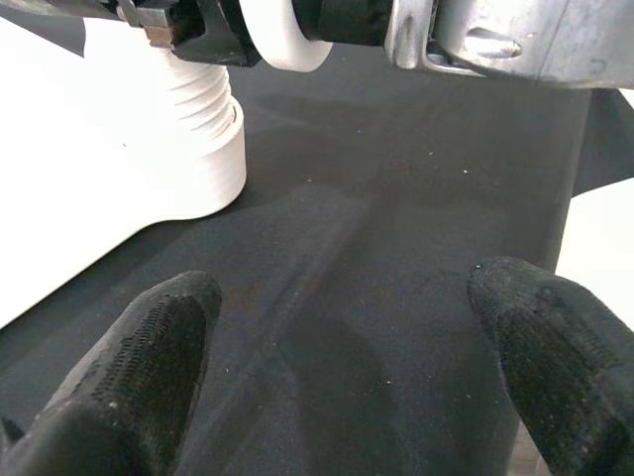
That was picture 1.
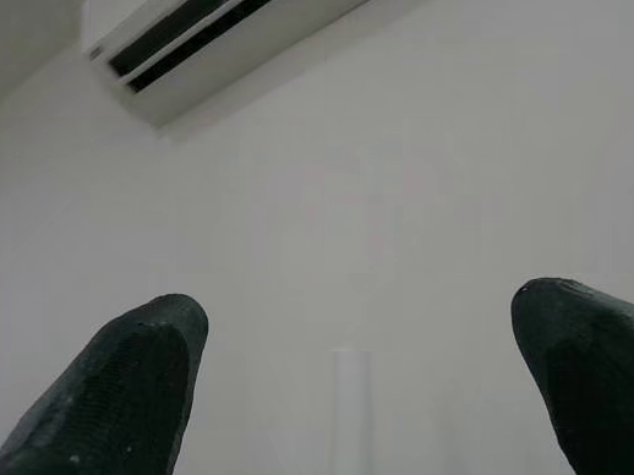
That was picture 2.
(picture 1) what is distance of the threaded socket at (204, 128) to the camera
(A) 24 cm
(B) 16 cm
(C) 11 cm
B
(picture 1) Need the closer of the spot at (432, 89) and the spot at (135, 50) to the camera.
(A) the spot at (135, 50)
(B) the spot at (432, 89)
A
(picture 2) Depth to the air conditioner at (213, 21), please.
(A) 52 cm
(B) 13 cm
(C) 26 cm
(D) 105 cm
A
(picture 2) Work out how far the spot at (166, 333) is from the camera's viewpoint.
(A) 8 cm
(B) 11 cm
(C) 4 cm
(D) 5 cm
A
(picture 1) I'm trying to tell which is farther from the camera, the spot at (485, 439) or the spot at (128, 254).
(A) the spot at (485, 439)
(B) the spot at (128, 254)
B
